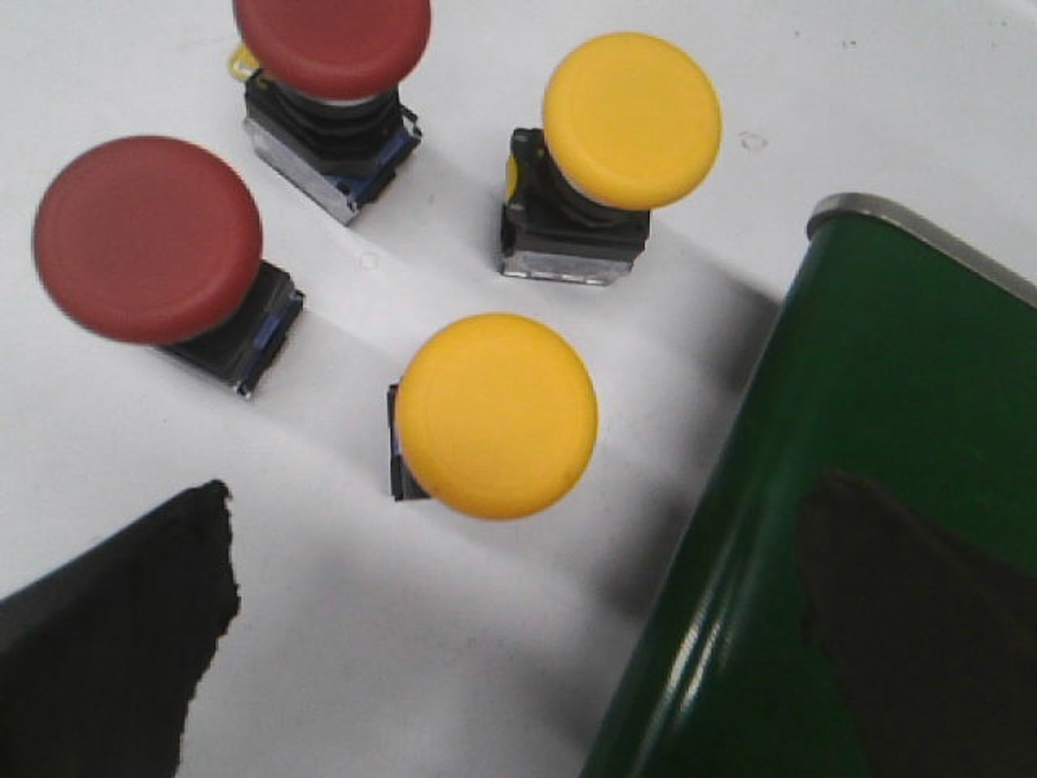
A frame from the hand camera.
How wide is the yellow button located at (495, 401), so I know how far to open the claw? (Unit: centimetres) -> Something like 3.8 cm.
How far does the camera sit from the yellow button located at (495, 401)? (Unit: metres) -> Close to 0.147 m.
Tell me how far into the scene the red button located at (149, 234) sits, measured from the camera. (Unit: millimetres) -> 142 mm.
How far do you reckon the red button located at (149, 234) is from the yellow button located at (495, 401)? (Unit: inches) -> roughly 2.7 in
